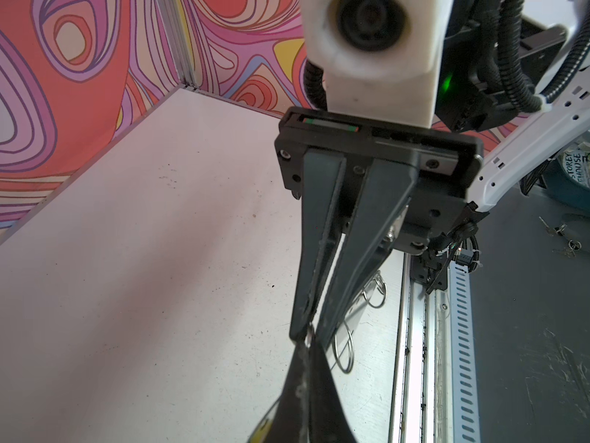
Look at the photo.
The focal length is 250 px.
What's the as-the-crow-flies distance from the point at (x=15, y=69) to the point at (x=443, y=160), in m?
0.679
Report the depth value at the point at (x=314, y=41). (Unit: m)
0.070
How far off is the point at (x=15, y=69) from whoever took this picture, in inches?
17.7
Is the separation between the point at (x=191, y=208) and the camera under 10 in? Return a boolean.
False
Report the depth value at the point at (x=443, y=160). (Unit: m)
0.111
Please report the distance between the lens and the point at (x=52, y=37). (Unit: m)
0.480
